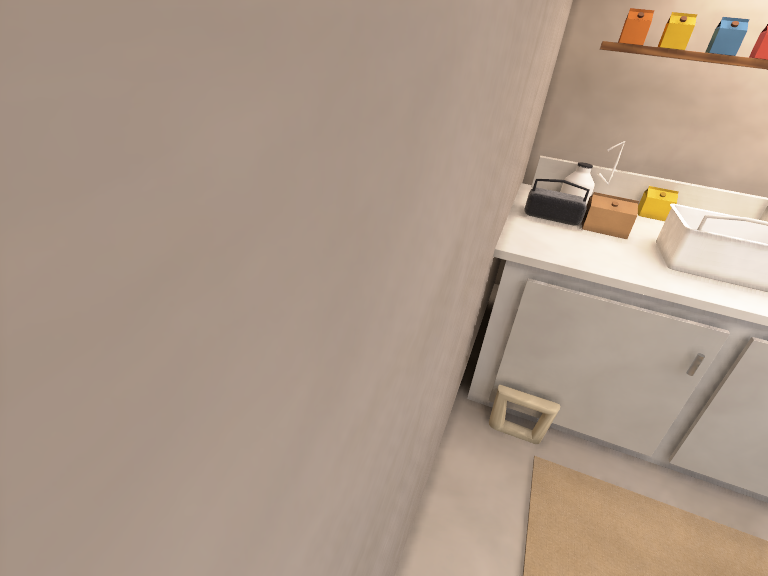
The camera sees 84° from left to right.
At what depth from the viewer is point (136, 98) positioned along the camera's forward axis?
93mm

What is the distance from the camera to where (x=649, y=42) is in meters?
2.534

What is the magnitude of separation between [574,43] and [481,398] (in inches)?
88.44

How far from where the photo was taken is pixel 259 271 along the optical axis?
6.22 inches

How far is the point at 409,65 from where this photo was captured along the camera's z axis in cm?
24.7

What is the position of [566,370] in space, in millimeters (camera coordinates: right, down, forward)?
(860, 389, 2019)

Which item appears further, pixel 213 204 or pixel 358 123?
pixel 358 123

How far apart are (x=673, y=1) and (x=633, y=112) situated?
1.929 feet

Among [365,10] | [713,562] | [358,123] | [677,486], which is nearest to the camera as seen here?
[365,10]

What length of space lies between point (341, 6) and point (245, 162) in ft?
0.253

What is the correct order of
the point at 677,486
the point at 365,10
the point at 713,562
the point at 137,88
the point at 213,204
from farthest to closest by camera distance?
the point at 677,486, the point at 713,562, the point at 365,10, the point at 213,204, the point at 137,88

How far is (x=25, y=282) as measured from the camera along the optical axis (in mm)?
82

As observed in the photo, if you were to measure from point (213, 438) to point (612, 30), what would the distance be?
3231mm

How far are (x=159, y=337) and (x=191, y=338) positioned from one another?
13 mm

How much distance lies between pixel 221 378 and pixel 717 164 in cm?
340.4

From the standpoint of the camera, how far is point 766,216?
7.880ft

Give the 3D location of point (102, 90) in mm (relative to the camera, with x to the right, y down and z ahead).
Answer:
(-56, -40, 86)

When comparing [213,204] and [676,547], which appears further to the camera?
[676,547]

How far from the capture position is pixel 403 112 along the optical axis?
26.0cm

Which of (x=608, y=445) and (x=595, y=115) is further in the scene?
(x=595, y=115)

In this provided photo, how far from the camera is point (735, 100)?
250.9cm

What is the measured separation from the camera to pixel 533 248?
76.86 inches

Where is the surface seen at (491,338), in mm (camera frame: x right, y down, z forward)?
(539, 253, 2148)
